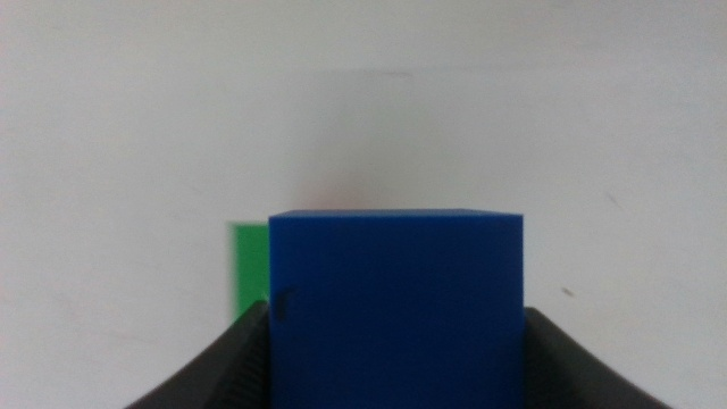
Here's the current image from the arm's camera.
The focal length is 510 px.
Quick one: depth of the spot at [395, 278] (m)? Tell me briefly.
Seen from the camera, the spot at [395, 278] lies at a depth of 0.103 m.

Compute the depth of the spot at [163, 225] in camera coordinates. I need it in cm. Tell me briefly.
In camera coordinates, the spot at [163, 225] has a depth of 30.4 cm.

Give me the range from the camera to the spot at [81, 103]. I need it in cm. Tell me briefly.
The camera sees the spot at [81, 103] at a depth of 31.6 cm.

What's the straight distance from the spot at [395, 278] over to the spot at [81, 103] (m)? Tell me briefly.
distance from the spot at [395, 278] to the spot at [81, 103] is roughly 0.287 m

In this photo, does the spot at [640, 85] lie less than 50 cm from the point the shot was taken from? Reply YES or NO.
YES

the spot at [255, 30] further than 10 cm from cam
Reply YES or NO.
YES

